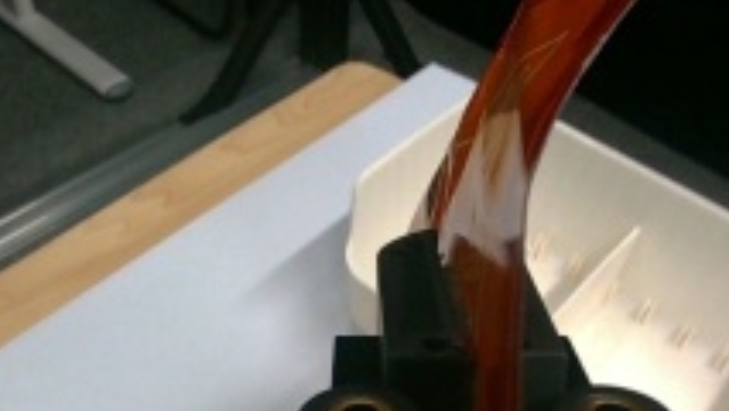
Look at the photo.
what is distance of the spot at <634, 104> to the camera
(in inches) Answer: 57.5 in
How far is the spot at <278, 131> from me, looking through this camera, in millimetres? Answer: 581 mm
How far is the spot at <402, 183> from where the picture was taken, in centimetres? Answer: 41.5 cm
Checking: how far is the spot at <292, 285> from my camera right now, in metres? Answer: 0.444 m
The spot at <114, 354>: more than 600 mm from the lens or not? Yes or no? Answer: No
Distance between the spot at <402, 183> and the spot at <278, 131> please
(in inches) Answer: 7.6 in
